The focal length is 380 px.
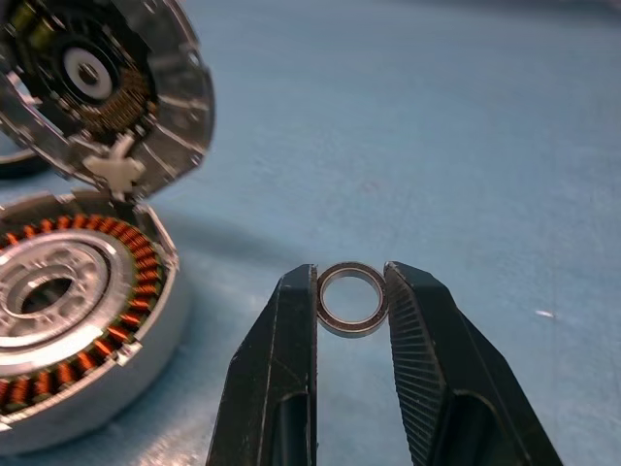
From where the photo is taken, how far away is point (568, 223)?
21.0cm

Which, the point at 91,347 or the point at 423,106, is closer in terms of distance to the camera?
the point at 91,347

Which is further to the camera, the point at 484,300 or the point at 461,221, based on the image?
the point at 461,221

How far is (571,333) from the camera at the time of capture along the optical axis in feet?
0.554

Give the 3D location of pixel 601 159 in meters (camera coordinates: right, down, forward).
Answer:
(0.190, -0.048, 0.246)

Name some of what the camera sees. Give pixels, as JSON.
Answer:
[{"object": "small silver ring", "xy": [351, 269]}]

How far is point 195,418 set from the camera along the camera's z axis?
14.0cm

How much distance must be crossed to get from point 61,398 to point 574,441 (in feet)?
0.577

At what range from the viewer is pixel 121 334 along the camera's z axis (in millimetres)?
128

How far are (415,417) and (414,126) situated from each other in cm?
23.3

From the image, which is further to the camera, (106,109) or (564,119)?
(564,119)

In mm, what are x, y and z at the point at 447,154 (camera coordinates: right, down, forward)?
(92, -52, 250)

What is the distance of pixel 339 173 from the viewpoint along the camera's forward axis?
23.8 centimetres

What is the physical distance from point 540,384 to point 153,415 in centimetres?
15.3

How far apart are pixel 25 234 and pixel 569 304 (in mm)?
242

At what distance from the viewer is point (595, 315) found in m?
0.174

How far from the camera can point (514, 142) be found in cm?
25.9

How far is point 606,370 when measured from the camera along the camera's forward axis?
0.158 meters
